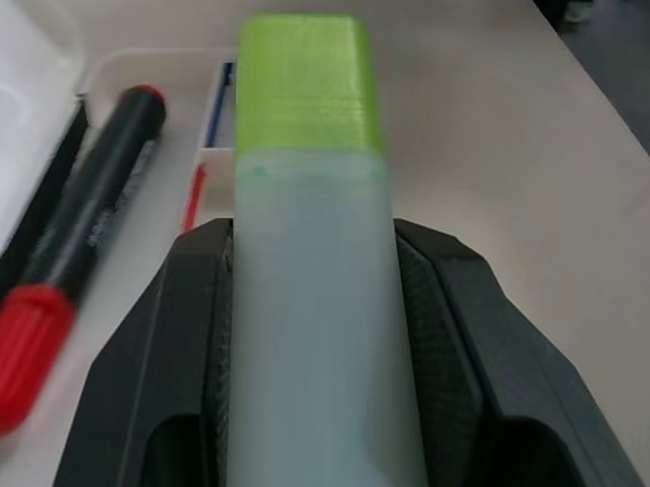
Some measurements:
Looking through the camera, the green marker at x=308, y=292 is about 8 centimeters away.
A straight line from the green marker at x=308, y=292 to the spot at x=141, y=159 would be 13 centimeters long.
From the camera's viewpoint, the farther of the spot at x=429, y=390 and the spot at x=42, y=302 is the spot at x=42, y=302.
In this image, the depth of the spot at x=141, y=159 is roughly 20 centimeters.
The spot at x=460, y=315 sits 7 centimeters from the camera.
